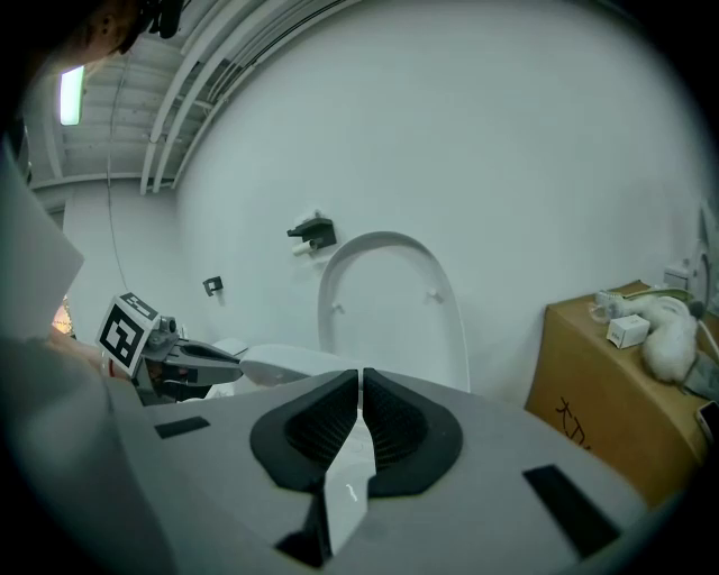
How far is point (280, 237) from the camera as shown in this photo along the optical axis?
775mm

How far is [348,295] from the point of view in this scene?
0.453 metres

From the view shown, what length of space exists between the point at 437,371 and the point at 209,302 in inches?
73.92

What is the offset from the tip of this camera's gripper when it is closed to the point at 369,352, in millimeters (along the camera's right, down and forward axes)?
(28, 121, 331)

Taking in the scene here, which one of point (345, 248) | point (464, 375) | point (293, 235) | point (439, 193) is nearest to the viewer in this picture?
point (464, 375)

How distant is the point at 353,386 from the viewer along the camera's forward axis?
94 mm

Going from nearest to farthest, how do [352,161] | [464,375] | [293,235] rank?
[464,375], [352,161], [293,235]

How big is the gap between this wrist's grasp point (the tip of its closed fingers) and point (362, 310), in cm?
33.3

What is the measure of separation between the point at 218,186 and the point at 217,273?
66.8cm

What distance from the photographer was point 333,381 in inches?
3.44

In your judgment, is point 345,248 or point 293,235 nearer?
point 345,248

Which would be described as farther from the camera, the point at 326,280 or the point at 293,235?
the point at 293,235

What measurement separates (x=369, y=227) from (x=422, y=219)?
0.190 m

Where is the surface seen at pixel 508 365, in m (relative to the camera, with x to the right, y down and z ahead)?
(0.562, 0.300, 0.494)

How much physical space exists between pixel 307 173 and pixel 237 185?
0.590 meters

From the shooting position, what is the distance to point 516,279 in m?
0.436

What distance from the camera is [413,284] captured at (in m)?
0.382

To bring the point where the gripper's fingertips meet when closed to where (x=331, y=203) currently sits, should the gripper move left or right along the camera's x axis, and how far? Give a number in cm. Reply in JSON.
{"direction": "left", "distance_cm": 10.8}

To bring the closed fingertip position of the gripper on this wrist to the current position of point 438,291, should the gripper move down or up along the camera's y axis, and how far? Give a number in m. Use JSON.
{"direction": "up", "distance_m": 0.044}

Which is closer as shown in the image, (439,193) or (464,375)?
(464,375)

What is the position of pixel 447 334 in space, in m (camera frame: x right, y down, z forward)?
(0.194, 0.105, 0.349)

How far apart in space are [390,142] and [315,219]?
389 millimetres

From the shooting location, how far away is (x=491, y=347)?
0.512m

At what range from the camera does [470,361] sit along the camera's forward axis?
0.556 metres

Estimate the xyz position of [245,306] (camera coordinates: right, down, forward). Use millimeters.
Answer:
(-795, 131, 1036)

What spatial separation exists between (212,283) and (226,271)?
21.0cm

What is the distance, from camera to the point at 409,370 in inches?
15.50
